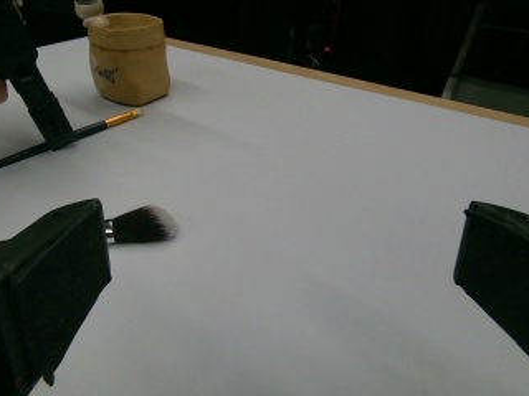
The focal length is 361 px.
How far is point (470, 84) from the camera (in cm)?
143.0
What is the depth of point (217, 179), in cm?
27.0
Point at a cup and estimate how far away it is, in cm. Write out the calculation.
Location: (129, 56)
Opposite edges: (89, 61), (165, 53)
Span in the image = √((165 - 89)² + (61 - 53)²) = 76 px
Physical span ≈ 7.7 cm
Depth = focal length · physical span / span in the image = 361 · 7.7 / 76 = 36.6 cm
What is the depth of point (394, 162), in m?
0.295
